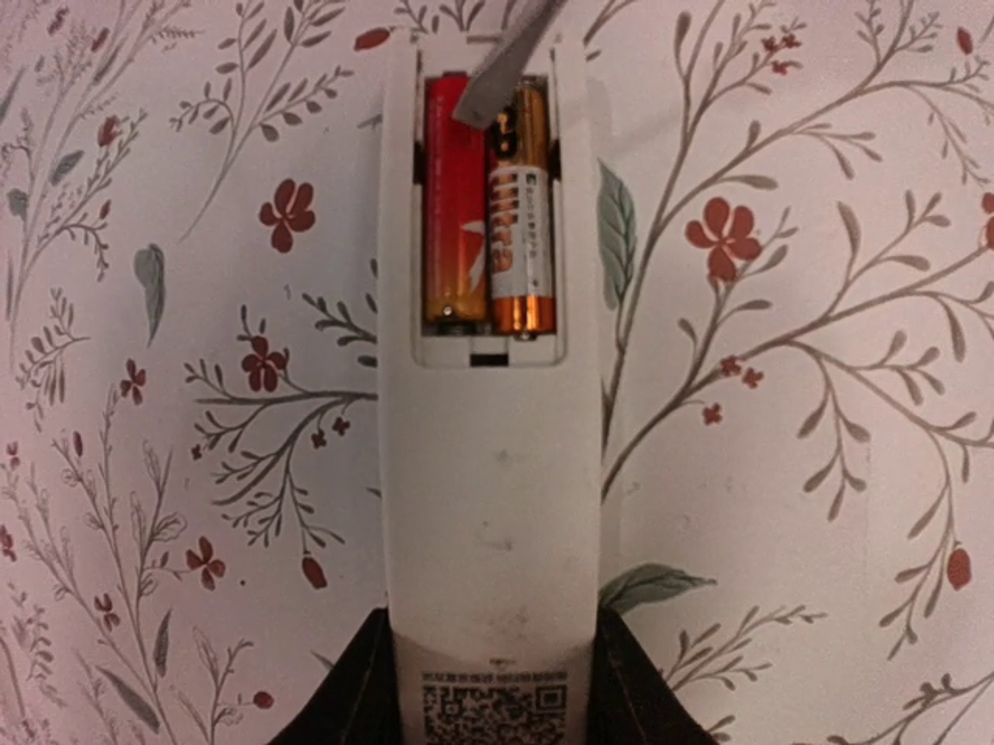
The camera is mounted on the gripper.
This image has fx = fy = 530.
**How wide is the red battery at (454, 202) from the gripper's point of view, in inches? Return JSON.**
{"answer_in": 0.4}

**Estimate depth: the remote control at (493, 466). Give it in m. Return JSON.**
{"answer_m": 0.080}

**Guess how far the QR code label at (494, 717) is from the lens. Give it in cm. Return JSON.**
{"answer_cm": 7.9}

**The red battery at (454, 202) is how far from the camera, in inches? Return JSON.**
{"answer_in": 3.2}

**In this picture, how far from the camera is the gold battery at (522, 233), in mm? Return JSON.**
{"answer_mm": 81}

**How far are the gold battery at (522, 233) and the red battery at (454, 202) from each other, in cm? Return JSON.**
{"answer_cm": 1.2}

